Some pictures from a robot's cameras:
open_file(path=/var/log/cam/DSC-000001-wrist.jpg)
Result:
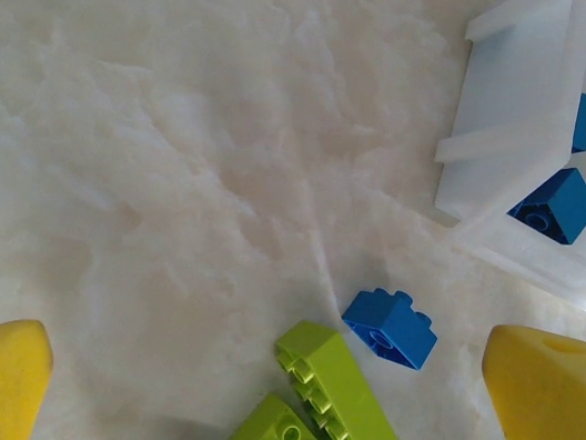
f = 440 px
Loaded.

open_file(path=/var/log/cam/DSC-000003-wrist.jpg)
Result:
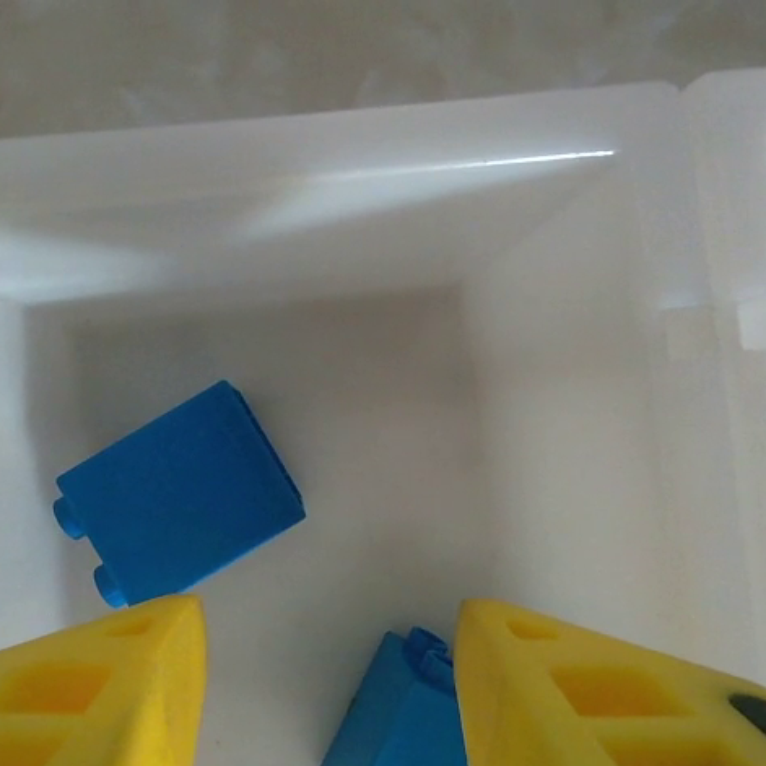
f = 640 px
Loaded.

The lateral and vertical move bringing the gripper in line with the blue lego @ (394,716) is thirteen millimetres right and forty-three millimetres down.
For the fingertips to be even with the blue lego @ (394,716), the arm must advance eighteen millimetres.
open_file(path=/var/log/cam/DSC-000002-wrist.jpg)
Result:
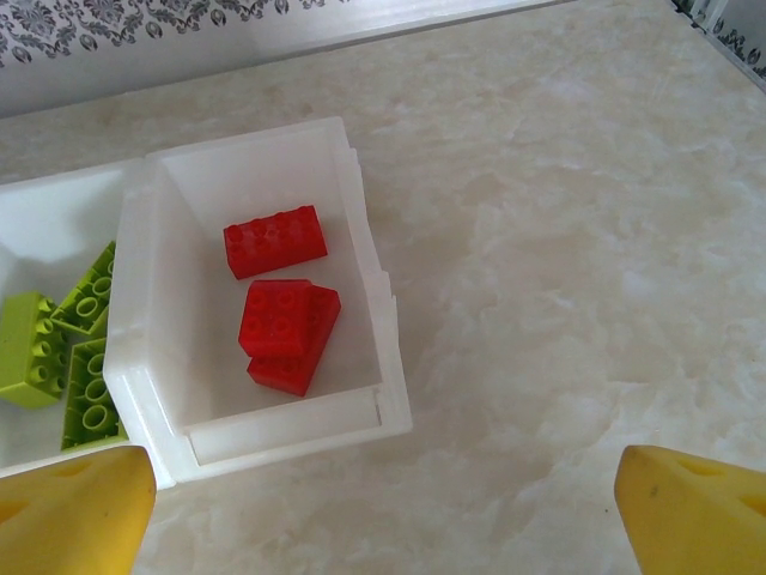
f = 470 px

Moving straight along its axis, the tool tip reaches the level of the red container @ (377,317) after one hundred twenty millimetres.
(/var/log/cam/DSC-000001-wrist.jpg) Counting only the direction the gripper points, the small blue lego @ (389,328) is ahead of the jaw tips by eighty-three millimetres.
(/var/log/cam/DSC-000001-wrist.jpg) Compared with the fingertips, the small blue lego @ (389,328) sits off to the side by fifty-seven millimetres right.
